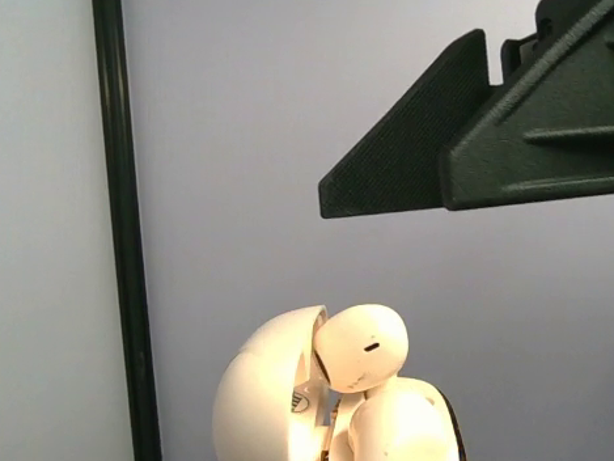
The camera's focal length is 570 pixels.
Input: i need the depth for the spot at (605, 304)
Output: 631 mm
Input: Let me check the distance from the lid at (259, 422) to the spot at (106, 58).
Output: 888 mm
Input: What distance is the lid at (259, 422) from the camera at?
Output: 82 mm
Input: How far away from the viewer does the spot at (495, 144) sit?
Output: 114 mm
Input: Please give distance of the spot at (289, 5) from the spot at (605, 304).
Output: 556 mm
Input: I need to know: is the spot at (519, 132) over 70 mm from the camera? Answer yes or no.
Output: yes
